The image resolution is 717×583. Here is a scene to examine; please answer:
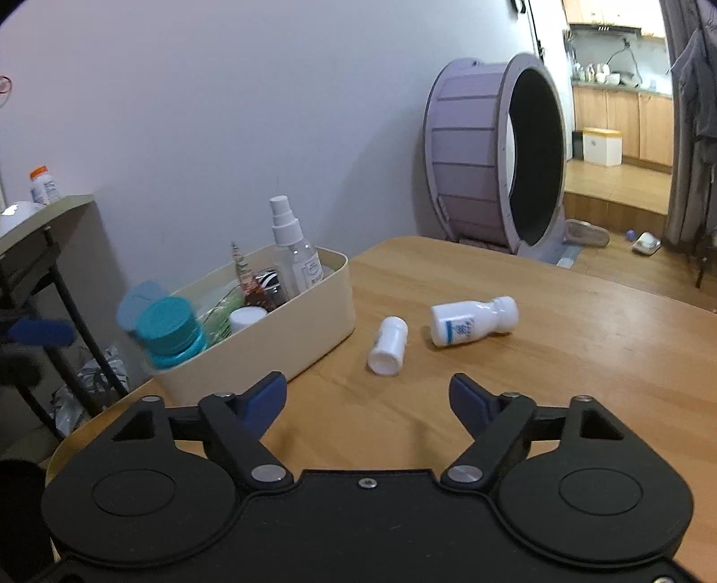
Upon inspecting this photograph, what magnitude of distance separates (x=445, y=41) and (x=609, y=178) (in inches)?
65.69

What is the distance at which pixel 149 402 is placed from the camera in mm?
80

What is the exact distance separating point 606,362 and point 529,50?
2.382 meters

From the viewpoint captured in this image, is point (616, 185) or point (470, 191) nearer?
point (470, 191)

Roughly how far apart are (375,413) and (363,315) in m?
0.130

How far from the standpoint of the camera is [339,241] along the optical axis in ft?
3.500

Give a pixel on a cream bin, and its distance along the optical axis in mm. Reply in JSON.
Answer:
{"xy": [309, 322], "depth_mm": 265}

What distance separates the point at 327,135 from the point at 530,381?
2.988ft

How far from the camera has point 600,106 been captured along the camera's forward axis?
2.204m

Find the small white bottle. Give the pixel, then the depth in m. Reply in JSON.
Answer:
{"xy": [388, 345], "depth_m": 0.257}

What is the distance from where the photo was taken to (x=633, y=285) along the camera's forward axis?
109.2 centimetres

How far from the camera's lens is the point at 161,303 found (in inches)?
8.10

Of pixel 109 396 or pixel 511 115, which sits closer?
pixel 109 396

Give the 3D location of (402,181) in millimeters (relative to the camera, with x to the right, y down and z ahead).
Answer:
(131, -427, 1174)

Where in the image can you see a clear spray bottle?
(293, 254)

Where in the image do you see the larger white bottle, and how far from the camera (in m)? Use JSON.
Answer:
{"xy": [472, 321], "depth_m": 0.261}

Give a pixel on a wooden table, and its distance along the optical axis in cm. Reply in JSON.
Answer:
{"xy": [560, 358], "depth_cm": 23.7}

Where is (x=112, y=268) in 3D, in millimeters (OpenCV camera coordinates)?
(-601, -69, 623)

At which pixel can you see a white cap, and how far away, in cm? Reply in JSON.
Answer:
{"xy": [247, 316], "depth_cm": 23.7}

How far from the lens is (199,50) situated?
574mm

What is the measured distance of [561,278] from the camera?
0.333 metres

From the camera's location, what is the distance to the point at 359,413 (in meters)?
0.235
